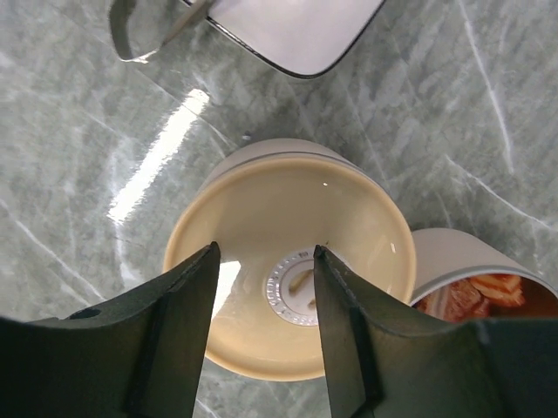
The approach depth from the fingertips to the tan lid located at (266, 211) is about 0.9 cm.
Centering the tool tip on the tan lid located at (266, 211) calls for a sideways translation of 0.1 cm to the right.
